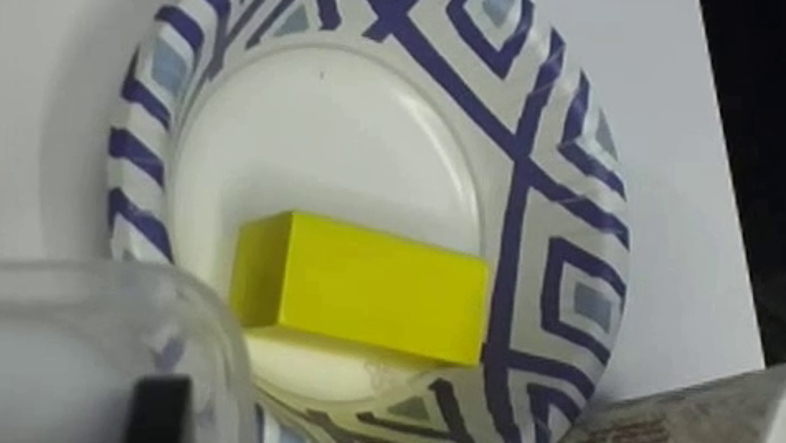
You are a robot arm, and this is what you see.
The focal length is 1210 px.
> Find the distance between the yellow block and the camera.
30 cm.
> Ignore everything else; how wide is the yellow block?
3 cm.
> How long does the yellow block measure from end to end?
7 cm.
